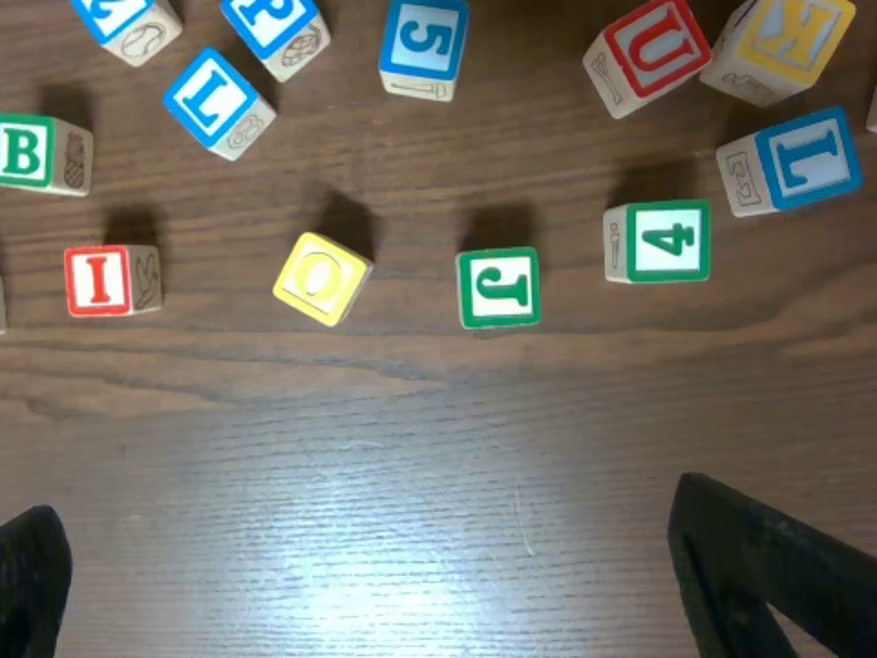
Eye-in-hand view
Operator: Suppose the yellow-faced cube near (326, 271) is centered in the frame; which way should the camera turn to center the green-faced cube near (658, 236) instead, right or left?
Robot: Right
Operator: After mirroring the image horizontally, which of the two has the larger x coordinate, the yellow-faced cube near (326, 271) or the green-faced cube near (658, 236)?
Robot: The yellow-faced cube
